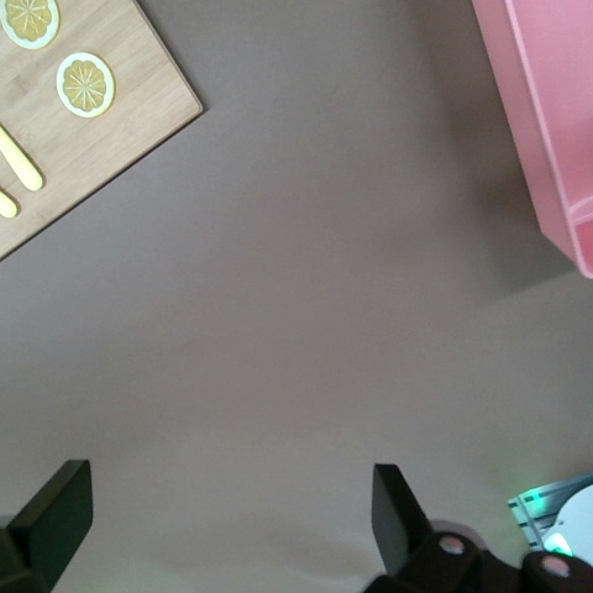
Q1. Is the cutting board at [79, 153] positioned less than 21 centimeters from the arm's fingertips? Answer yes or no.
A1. No.

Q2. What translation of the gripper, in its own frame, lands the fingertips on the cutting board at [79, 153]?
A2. 18.3 centimeters left; 17.1 centimeters up; 35.9 centimeters forward.

